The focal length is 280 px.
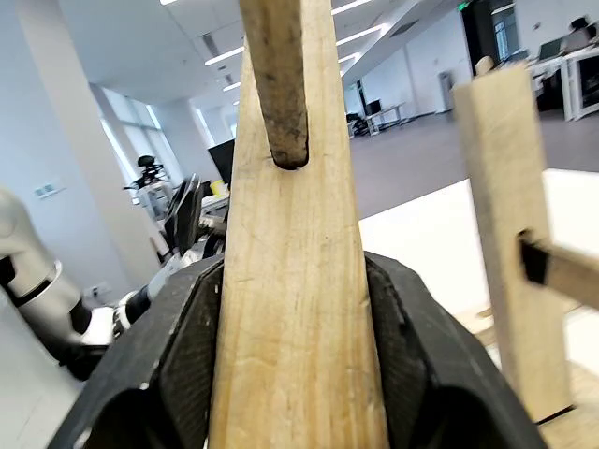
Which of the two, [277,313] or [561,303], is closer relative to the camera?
[277,313]

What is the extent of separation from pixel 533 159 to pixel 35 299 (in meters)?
0.43

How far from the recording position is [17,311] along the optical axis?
0.926 ft

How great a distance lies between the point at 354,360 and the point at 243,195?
0.06 metres

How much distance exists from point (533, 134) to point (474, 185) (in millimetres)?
37

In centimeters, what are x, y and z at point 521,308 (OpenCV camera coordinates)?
(13.4, 3.9, 16.8)

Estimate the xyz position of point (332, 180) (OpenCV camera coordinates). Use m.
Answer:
(0.011, -0.019, 0.087)

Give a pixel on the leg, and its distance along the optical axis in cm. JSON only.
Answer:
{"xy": [299, 282], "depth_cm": 7.6}

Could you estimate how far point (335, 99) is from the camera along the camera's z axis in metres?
0.10

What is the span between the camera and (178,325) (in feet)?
0.19

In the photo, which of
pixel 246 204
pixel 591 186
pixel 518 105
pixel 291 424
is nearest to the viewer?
pixel 291 424

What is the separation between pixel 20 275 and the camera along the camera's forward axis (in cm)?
28.0

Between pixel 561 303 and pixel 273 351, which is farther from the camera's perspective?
pixel 561 303

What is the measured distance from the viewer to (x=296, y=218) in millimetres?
83

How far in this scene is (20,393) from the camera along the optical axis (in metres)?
0.24

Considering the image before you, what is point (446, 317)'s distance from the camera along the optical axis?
0.190ft

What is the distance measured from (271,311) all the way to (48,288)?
334mm

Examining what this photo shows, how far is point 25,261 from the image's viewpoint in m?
0.28
